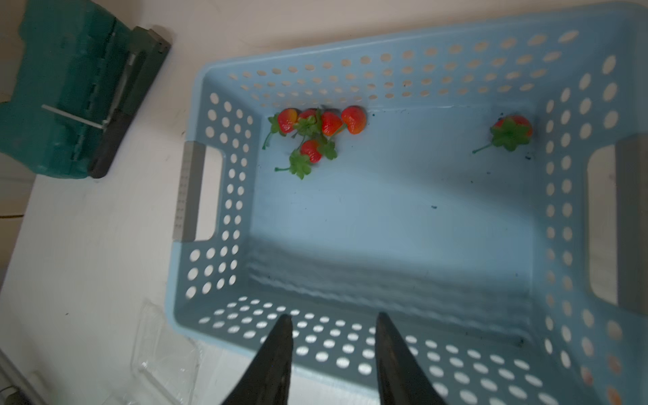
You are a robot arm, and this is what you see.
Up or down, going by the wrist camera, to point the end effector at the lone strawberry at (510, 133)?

up

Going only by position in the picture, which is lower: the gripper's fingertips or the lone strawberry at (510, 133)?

the gripper's fingertips

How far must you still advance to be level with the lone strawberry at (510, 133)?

12.6 cm

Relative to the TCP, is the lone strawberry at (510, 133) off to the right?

yes

